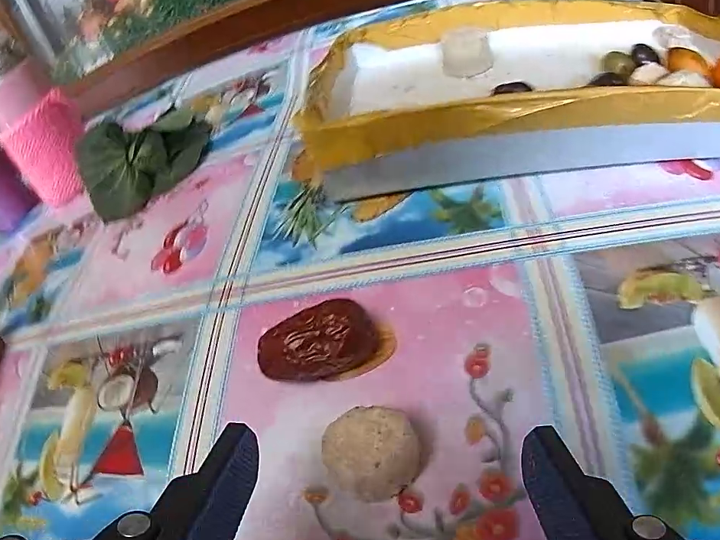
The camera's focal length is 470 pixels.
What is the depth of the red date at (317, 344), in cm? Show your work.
Actual span ≈ 4.7 cm
Endpoints: (257, 363), (379, 325)
Span in pixels = sqrt((379 - 257)^2 + (363 - 325)^2) = 128 px
Distance = focal length * actual span / span in pixels = 470 * 4.7 / 128 = 17.3 cm
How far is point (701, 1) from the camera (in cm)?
82.5
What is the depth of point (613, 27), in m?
0.295
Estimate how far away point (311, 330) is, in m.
0.163
